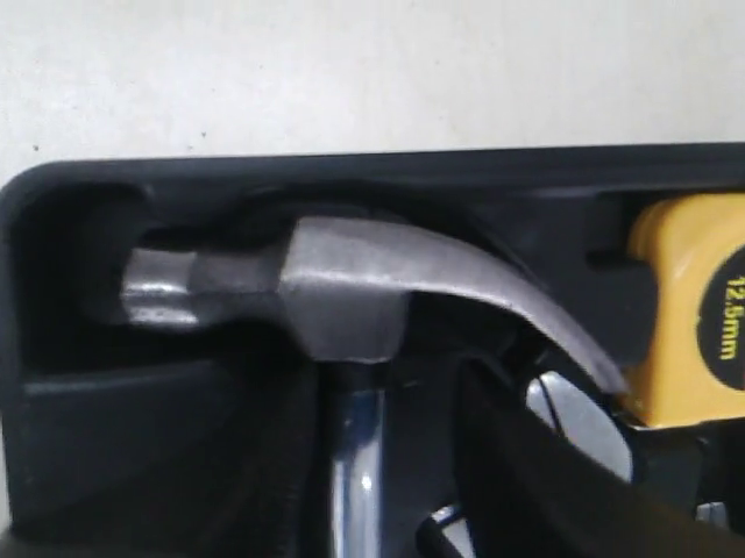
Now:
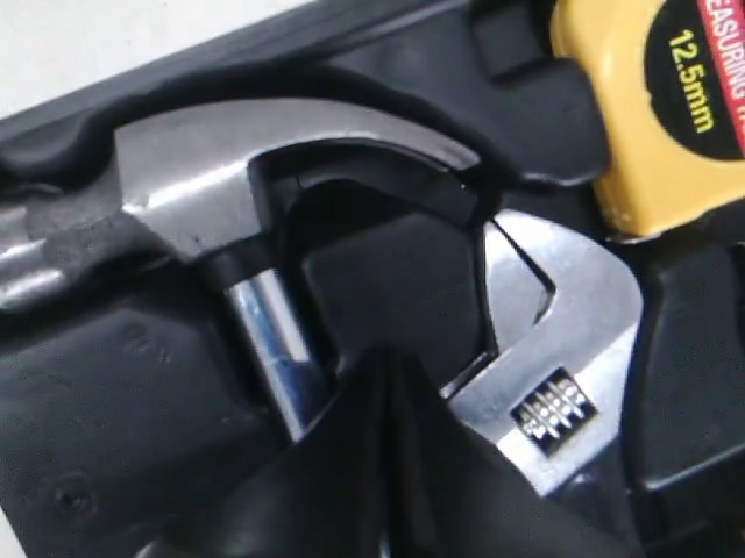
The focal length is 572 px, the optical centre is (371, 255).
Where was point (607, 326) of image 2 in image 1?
hidden
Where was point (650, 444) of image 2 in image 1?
out of view
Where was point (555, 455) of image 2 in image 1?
out of view
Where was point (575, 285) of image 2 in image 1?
hidden
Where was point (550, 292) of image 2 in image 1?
hidden
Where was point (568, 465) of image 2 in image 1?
out of view
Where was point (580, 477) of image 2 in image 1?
out of view
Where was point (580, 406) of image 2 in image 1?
out of view
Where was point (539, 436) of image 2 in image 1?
out of view
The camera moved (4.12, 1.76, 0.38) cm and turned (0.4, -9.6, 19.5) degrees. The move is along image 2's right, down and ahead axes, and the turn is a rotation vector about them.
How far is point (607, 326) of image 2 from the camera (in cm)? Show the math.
Same point in image 1: hidden, so can't triangulate
Depth by eye ~ 12.2 cm
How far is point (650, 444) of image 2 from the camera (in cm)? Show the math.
Same point in image 1: out of view, so can't triangulate
Depth by eye ~ 12.5 cm
